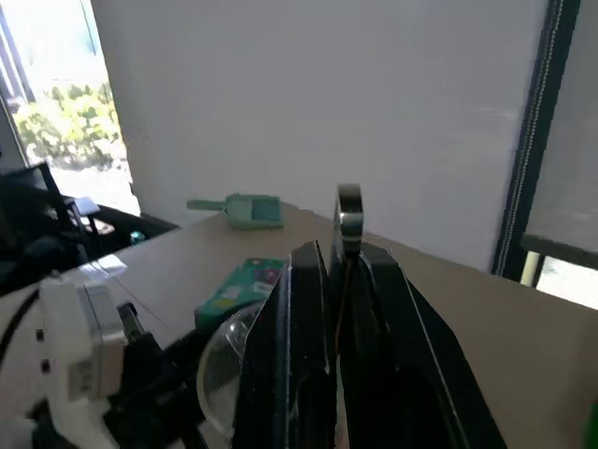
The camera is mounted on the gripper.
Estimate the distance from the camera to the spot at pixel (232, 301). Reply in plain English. Roughly 16.4 in.
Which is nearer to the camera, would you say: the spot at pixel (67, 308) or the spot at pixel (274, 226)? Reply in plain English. The spot at pixel (67, 308), it seems.
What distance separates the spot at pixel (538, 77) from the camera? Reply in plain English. Somewhere near 23.9 in.
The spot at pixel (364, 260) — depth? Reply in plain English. Close to 3.2 in.
